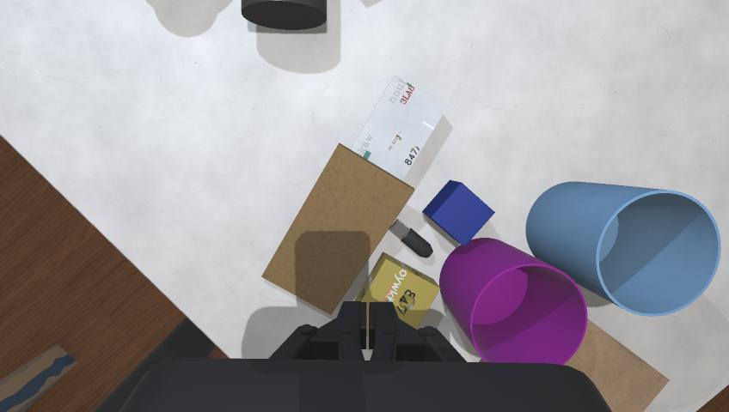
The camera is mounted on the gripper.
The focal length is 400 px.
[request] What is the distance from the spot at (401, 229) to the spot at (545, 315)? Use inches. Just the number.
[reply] 5.6
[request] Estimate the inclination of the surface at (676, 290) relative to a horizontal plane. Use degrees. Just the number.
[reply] 90
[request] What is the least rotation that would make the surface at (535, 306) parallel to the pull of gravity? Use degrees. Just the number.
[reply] 1
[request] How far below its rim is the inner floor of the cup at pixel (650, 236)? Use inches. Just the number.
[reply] 4.0
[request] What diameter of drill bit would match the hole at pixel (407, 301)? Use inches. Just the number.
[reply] 0.6
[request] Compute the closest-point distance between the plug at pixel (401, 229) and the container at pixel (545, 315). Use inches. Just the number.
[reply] 0.7
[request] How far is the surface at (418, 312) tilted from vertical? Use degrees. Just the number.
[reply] 90
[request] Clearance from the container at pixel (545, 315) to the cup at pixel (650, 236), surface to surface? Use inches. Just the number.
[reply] 0.4
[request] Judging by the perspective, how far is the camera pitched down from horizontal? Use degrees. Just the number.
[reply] 82
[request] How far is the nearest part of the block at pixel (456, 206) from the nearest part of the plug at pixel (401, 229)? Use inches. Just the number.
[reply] 0.7
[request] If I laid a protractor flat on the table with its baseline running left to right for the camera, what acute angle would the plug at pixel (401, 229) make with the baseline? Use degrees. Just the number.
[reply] 40
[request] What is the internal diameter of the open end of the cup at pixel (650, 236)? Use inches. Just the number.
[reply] 3.3
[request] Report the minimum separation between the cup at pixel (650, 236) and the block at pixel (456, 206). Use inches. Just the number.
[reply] 1.8
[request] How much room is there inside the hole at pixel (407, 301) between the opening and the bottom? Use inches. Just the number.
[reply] 0.3
